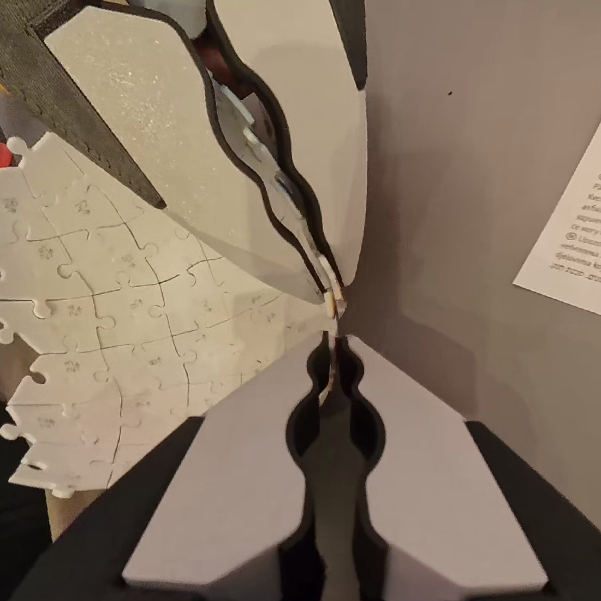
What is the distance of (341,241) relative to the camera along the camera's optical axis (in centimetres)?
13.9

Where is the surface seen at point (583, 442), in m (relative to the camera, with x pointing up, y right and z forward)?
(-0.040, 0.080, 0.112)

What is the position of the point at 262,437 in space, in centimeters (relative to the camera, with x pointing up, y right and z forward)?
(-2.9, -0.8, 8.8)

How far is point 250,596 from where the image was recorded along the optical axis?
0.061 meters

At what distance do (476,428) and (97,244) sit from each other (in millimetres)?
161

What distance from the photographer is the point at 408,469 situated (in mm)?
77

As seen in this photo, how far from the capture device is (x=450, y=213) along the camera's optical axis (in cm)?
16.2

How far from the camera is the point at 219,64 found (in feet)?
0.490

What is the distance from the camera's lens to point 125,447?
0.548 feet

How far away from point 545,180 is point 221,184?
101mm

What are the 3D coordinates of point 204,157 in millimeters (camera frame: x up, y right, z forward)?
(35, -24, 126)

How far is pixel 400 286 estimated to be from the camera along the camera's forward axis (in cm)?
16.6

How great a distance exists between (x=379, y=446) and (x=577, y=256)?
0.092 meters

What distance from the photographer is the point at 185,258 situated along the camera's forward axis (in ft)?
0.631

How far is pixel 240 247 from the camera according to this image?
13.4cm
